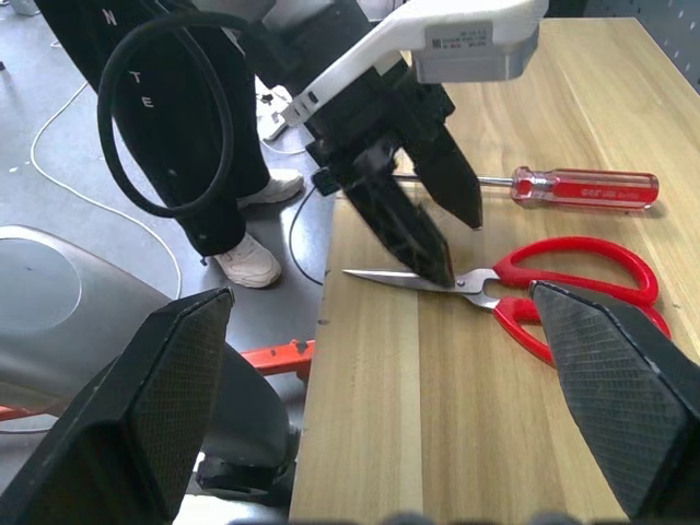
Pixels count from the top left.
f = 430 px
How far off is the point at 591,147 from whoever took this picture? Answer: Looks like 306mm.
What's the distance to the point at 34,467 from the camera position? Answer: The point at 34,467 sits about 53mm away.
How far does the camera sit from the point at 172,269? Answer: Looks like 1079mm.
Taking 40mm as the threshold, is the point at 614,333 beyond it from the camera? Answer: yes
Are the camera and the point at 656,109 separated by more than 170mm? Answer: yes
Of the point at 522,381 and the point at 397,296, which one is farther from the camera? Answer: I think the point at 397,296.
